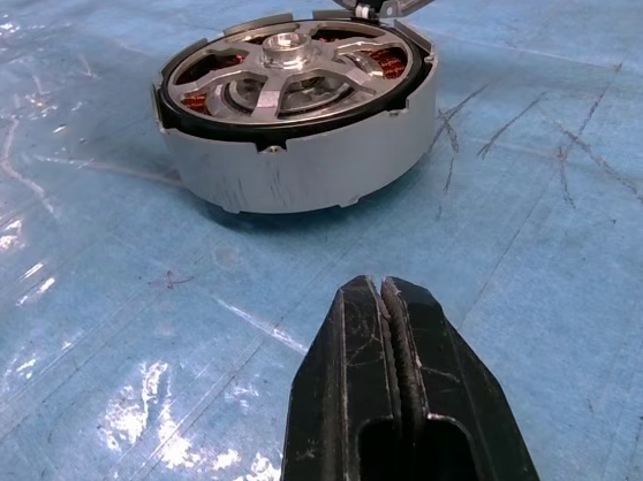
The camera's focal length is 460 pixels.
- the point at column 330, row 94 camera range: 137 mm
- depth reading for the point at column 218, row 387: 113 mm
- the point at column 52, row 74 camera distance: 268 mm
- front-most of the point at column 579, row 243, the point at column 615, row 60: the point at column 579, row 243
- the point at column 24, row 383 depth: 122 mm
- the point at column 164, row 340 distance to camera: 125 mm
